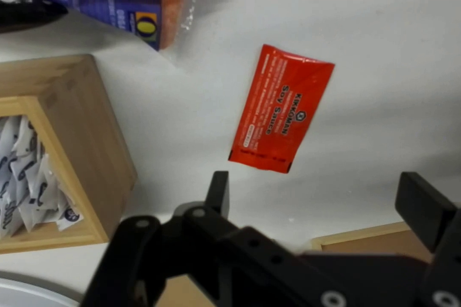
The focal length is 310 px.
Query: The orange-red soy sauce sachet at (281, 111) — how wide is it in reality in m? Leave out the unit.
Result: 0.045
